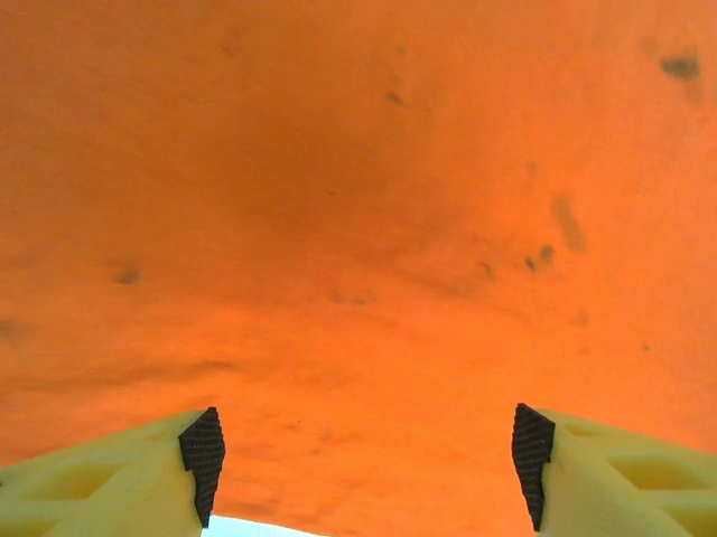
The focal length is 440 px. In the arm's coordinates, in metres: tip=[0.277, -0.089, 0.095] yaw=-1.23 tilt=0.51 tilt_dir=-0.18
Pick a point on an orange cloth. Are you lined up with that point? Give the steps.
Orange cloth: pixel (360, 226)
Where the gripper would land: (310, 356)
Error right in the image ≈ 0.020 m
Error up in the image ≈ 0.051 m
Image right, in the arm's axes = (cos(yaw), sin(yaw)) = (cos(-1.23), sin(-1.23)) = (0.334, -0.942)
Image up, in the arm's axes = (-sin(yaw), cos(yaw)) = (0.942, 0.334)
Move = error right × image right + error up × image up = 0.020 × (0.334, -0.942) + 0.051 × (0.942, 0.334) = (0.055, -0.002) m
Target = tip + move = (0.277, -0.089) + (0.055, -0.002) = (0.332, -0.091) m
Distance to move = √(0.055² + (-0.002)²) = 0.055 m
Lined up (within 0.02 m)? 0.055 ≥ 0.02, so no
